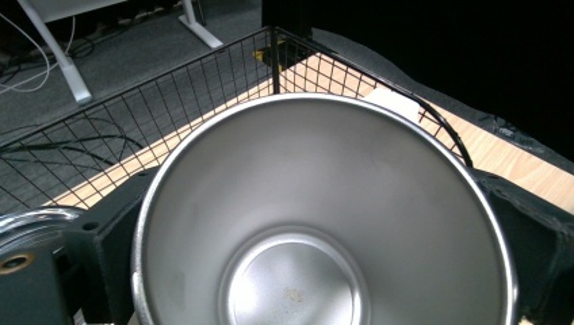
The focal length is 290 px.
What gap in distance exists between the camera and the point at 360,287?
0.321 ft

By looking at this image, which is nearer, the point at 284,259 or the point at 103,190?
the point at 284,259

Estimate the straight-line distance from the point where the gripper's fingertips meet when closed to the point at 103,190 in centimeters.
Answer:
33.6

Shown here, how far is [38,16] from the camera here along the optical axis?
4.638 ft

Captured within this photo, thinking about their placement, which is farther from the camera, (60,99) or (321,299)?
(60,99)

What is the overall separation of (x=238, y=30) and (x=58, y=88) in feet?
3.444

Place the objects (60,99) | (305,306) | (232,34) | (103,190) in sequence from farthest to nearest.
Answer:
(232,34), (60,99), (103,190), (305,306)

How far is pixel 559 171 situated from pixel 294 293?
41.5cm

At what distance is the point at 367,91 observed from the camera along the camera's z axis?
472 millimetres

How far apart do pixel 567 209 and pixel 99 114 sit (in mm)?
1565

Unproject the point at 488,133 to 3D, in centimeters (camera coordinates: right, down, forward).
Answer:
(27.3, -3.8, 39.2)

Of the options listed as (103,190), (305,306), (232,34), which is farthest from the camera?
(232,34)

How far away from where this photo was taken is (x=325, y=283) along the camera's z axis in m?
0.099

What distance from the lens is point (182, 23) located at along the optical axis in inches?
76.25

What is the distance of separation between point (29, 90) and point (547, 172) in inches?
81.15

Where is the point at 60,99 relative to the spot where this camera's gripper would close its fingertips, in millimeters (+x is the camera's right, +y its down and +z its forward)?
(-1143, -320, 1347)

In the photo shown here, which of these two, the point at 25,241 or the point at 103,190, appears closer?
the point at 25,241

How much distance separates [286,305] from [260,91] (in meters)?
0.399

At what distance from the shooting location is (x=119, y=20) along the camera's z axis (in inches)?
75.47

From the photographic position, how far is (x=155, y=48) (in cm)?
174.8

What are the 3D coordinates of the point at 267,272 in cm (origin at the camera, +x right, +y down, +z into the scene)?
(-0.6, 3.8, 10.0)

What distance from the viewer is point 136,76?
1.571 meters

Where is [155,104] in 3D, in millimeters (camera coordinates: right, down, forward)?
(-633, -276, 1416)

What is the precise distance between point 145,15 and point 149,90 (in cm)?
85.8

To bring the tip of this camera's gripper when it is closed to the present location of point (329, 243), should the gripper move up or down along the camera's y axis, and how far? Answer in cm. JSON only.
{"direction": "down", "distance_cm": 2.2}

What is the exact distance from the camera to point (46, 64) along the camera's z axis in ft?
5.446
